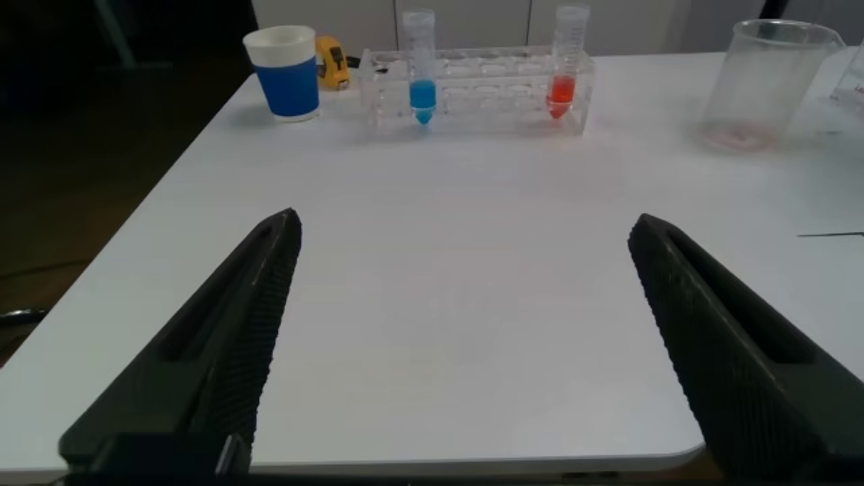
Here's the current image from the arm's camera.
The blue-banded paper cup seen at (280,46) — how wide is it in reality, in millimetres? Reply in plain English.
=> The physical width of the blue-banded paper cup seen at (280,46) comes out to 61 mm.
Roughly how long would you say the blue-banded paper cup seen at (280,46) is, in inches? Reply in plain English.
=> The estimated length of the blue-banded paper cup seen at (280,46) is 4.2 in.
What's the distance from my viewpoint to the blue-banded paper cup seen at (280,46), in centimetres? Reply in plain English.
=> The blue-banded paper cup seen at (280,46) is at a depth of 45.5 cm.
